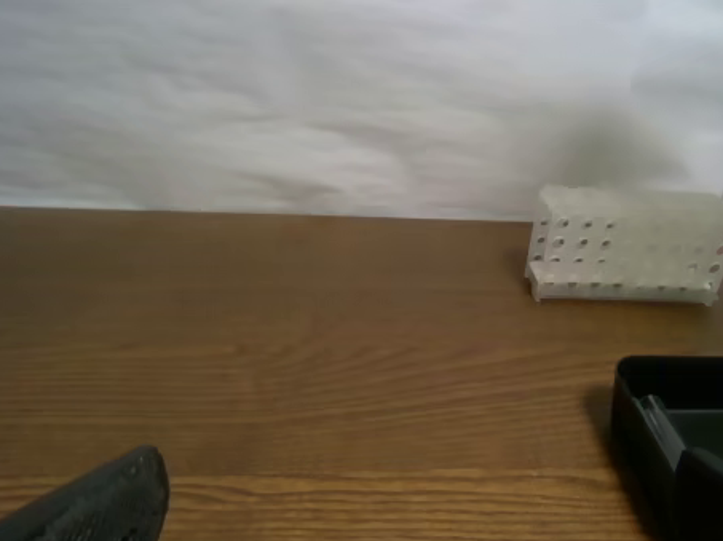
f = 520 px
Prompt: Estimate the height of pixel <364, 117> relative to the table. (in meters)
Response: Roughly 0.118 metres

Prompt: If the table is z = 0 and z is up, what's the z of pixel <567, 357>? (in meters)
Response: Roughly 0.000 metres

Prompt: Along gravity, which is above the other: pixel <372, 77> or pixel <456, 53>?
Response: Pixel <456, 53>

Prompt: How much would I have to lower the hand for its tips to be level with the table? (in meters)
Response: Roughly 0.171 metres

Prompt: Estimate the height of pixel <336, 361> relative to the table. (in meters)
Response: Roughly 0.000 metres

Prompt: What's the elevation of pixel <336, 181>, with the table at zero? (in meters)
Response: Roughly 0.042 metres

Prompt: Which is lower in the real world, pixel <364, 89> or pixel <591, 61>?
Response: Pixel <364, 89>

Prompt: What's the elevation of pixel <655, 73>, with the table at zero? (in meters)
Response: Roughly 0.182 metres

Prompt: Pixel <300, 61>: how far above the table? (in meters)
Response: Roughly 0.173 metres

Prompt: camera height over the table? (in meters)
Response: Roughly 0.251 metres

